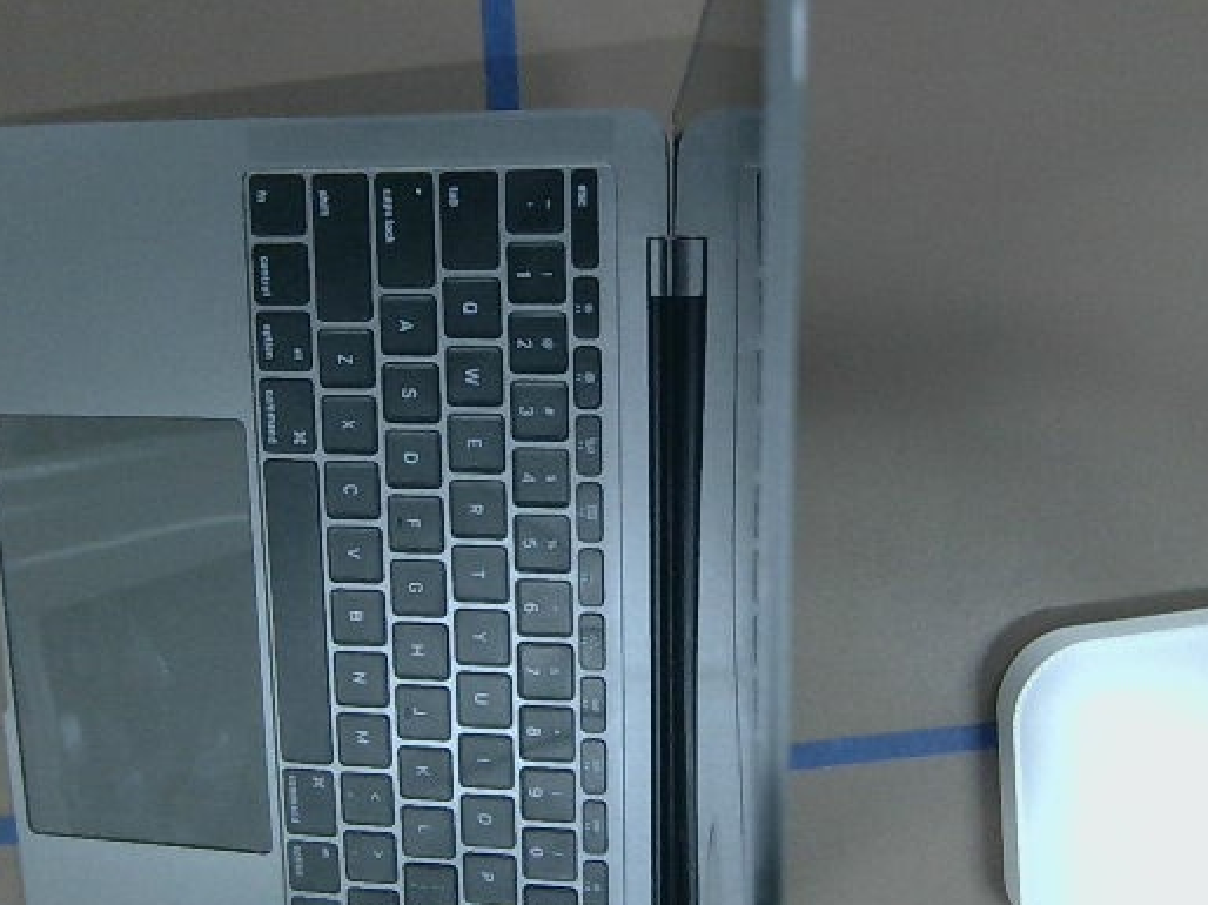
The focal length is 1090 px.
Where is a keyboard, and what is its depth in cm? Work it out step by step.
Position in the image: (433, 304)
Endpoints: (269, 586), (602, 577)
Apparent size = sqrt((602 - 269)^2 + (586 - 577)^2) = 333 px
Actual size: about 10.0 cm
Distance = focal length * actual size / apparent size = 1090 * 10.0 / 333 = 32.7 cm
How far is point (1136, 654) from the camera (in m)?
0.364
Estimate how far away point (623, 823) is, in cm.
34.5
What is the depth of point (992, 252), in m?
0.352
